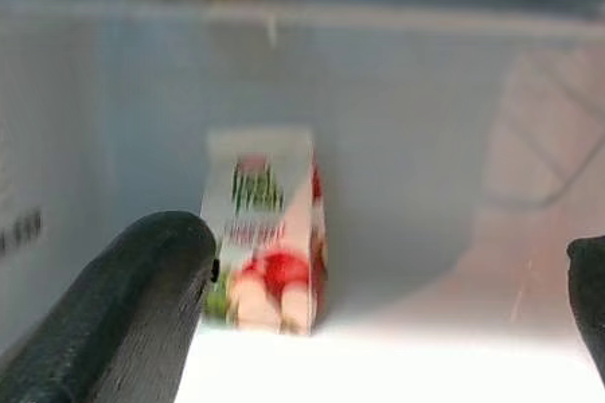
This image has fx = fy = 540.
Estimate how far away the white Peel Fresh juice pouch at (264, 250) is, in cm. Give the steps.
Real span ≈ 12.0 cm
Edges: (261, 128), (266, 329)
Span in the image = √((266 - 261)² + (329 - 128)²) = 201 px
Distance from the camera = focal length · real span / span in the image = 540 · 12.0 / 201 = 32.2 cm
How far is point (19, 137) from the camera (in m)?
0.314
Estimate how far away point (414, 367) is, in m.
0.305
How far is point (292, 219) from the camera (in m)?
0.317
